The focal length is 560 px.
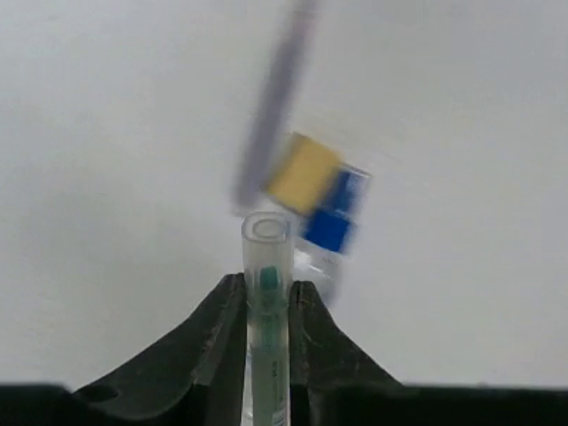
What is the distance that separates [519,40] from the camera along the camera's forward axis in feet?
0.930

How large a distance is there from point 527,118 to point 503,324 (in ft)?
0.395

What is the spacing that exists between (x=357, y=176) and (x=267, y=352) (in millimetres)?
143

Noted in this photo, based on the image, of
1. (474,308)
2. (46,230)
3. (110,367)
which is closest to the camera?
(46,230)

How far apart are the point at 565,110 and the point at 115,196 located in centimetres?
24.0

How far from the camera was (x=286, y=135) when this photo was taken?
0.259 meters

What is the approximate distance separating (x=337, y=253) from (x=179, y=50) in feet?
0.371

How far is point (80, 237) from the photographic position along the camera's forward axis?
24.5 centimetres

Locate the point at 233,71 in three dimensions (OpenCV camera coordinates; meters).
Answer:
(-0.022, -0.062, 0.247)

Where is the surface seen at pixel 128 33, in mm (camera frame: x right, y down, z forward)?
(-64, -74, 231)

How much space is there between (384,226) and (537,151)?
0.098 meters

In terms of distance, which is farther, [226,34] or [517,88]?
[517,88]

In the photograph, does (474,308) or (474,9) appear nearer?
(474,9)

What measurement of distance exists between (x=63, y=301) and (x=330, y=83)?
15.8cm

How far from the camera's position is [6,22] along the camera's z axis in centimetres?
21.7

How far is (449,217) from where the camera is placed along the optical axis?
297 millimetres

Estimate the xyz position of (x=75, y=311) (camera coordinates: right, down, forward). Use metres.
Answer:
(-0.095, 0.045, 0.252)

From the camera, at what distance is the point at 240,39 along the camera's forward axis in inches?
9.62

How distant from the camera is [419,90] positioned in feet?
0.901

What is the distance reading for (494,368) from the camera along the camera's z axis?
332 millimetres

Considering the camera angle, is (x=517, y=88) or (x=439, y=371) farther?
(x=439, y=371)

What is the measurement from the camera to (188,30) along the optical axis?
23.7 cm

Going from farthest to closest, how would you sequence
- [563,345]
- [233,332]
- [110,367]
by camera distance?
1. [563,345]
2. [110,367]
3. [233,332]
